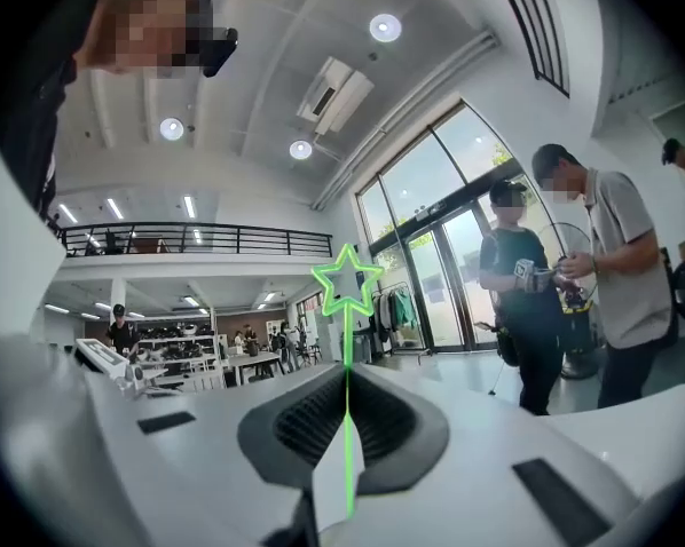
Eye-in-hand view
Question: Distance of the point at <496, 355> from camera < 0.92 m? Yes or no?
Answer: no

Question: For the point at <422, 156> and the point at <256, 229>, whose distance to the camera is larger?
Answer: point at <256, 229>

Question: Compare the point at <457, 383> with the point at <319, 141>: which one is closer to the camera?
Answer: point at <457, 383>

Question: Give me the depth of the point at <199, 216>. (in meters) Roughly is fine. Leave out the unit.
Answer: 5.5

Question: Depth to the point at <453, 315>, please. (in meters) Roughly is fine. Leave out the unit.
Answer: 2.8

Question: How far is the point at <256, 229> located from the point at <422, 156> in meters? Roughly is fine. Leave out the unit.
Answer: 4.4

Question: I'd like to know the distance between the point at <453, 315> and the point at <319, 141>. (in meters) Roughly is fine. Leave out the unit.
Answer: 5.5

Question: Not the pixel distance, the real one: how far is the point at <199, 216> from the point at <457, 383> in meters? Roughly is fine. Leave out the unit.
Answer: 8.7

